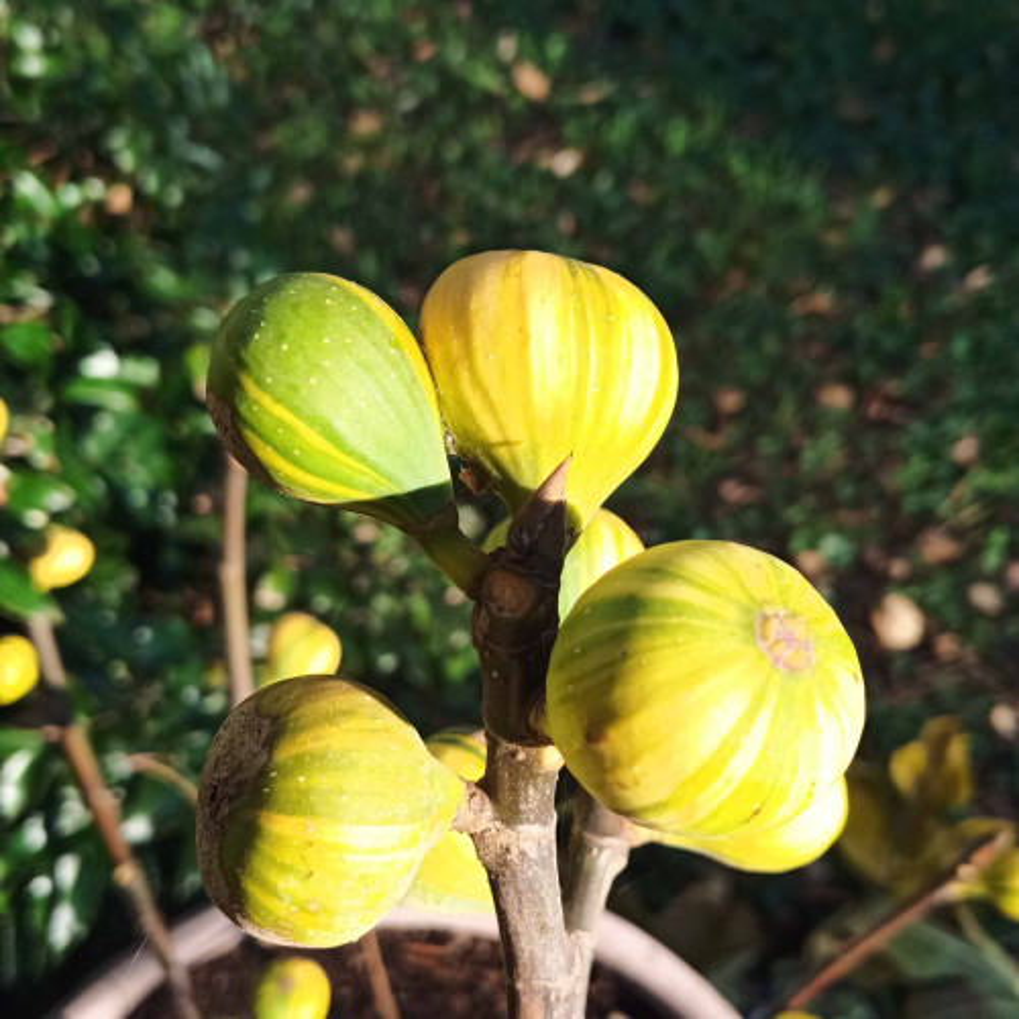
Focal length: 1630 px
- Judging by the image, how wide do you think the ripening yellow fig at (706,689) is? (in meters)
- ~0.043 meters.
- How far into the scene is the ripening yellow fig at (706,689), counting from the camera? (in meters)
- ~0.220 meters.
